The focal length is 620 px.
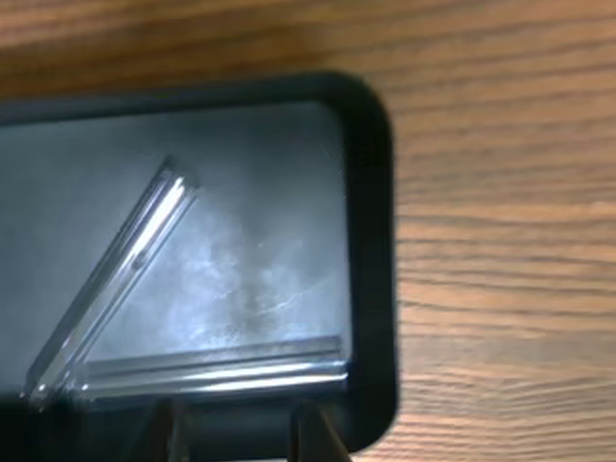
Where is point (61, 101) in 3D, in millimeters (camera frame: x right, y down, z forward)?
(-92, -48, 224)

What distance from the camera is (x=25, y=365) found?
0.795 feet

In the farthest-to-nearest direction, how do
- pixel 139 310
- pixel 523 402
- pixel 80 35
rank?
1. pixel 523 402
2. pixel 139 310
3. pixel 80 35

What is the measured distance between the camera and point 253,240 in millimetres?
242

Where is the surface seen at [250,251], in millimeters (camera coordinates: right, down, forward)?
(-23, 8, 243)

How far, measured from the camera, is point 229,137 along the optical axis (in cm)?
23.4

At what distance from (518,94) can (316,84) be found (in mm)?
80

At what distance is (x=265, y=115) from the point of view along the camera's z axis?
0.234 metres

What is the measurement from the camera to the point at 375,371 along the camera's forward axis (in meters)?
0.238

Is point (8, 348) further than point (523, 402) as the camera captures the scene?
No

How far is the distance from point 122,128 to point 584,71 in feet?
0.571

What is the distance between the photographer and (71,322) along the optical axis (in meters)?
0.241

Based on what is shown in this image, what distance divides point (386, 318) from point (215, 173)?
0.272ft

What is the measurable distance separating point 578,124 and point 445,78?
0.179ft

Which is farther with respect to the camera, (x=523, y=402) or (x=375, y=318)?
(x=523, y=402)

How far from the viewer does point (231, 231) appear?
24.1cm

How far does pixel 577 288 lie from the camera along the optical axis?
10.35 inches
